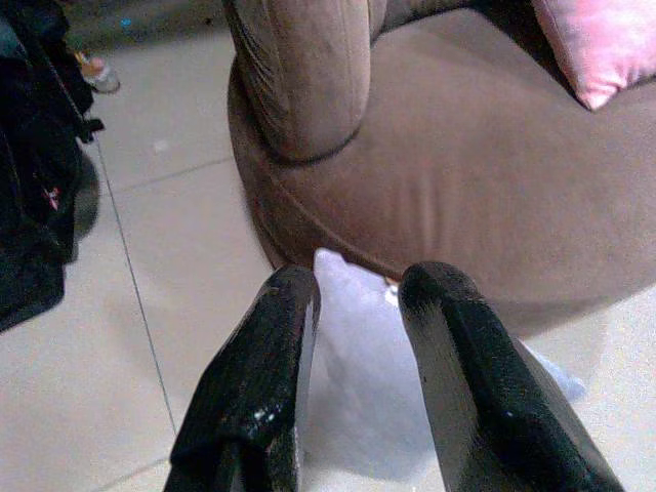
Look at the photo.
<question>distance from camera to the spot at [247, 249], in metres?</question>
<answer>0.870 metres</answer>
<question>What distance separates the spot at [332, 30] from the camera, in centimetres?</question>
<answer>37.2 centimetres</answer>
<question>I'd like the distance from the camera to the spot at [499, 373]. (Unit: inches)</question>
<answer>2.4 inches</answer>
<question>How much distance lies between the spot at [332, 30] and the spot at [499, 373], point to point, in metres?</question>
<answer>0.378 metres</answer>
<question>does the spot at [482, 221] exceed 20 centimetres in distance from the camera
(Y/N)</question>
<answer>Y</answer>
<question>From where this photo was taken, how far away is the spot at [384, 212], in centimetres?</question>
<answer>47.7 centimetres</answer>
